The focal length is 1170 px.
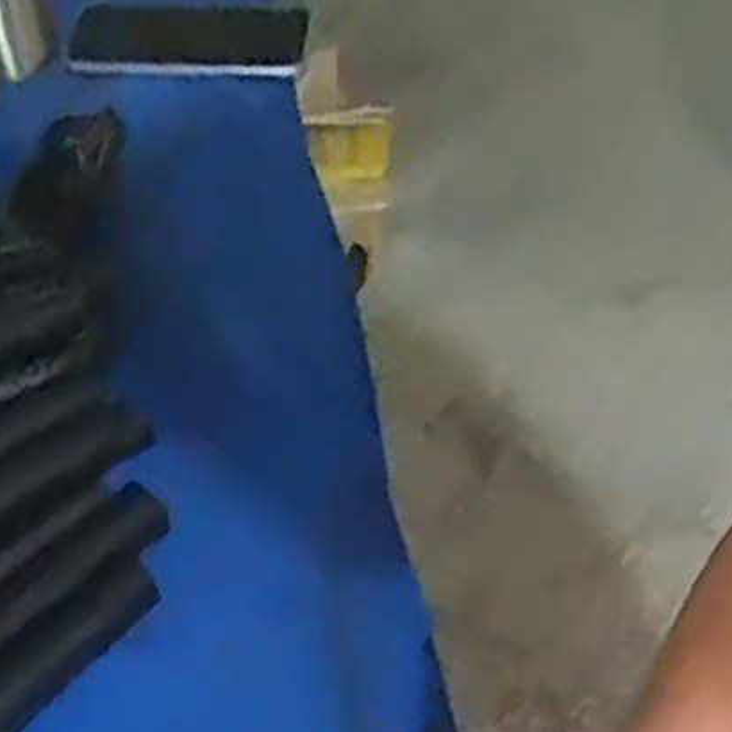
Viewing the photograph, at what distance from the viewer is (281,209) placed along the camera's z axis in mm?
738

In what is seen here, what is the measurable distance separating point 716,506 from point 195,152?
930 millimetres

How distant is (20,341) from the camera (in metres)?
0.576

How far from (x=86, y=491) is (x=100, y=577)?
0.046 m

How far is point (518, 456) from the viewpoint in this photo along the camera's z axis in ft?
5.679

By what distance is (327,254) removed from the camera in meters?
0.725

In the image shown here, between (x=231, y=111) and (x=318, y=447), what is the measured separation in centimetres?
29.3

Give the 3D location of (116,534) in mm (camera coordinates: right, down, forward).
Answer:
(-118, 79, 538)

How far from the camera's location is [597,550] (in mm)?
1477

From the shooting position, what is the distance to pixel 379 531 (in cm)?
59.1

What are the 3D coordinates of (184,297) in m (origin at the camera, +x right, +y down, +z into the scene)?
(-0.099, -0.036, 0.637)

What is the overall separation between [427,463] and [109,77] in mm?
1066

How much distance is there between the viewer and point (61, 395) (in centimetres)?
56.4

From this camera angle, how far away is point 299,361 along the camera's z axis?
0.640 metres

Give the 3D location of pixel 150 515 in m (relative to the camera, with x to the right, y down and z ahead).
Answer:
(-0.102, 0.071, 0.545)

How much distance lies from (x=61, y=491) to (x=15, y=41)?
39.3 cm

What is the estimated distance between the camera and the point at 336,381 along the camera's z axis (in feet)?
2.117
